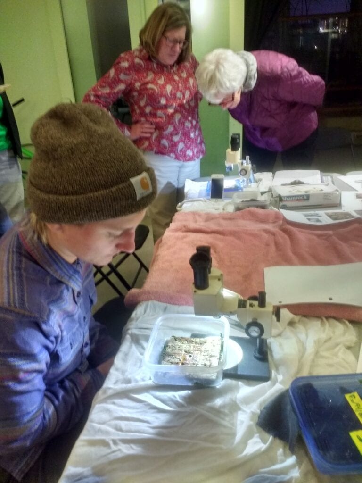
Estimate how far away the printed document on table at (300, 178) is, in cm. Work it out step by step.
Edges: (273, 178), (321, 176)
True span ≈ 27.3 cm
Span in the image = √((321 − 273)² + (178 − 176)²) = 48 px
Focal length ≈ 380 px
Distance from the camera = focal length × true span ÷ span in the image = 380 × 27.3 ÷ 48 = 216.1 cm
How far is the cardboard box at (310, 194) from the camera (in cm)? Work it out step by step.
Edges: (271, 198), (341, 194)
True span ≈ 32.8 cm
Span in the image = √((341 − 271)² + (198 − 194)²) = 70 px
Distance from the camera = focal length × true span ÷ span in the image = 380 × 32.8 ÷ 70 = 178.1 cm
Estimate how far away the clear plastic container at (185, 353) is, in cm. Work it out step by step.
Edges: (145, 351), (226, 351)
True span ≈ 19.6 cm
Span in the image = 226 − 145 = 81 px
Distance from the camera = focal length × true span ÷ span in the image = 380 × 19.6 ÷ 81 = 92.0 cm
